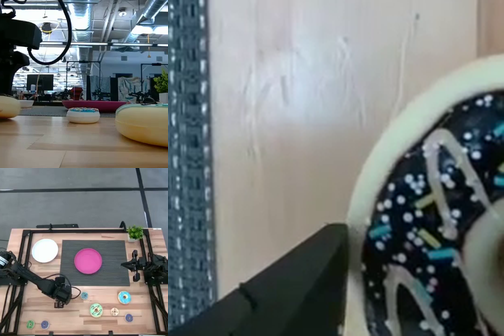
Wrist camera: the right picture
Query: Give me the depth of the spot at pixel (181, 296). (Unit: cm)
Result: roughly 14.1cm
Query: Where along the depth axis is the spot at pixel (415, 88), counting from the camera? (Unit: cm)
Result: roughly 12.1cm
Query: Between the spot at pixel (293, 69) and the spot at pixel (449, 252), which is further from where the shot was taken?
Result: the spot at pixel (293, 69)
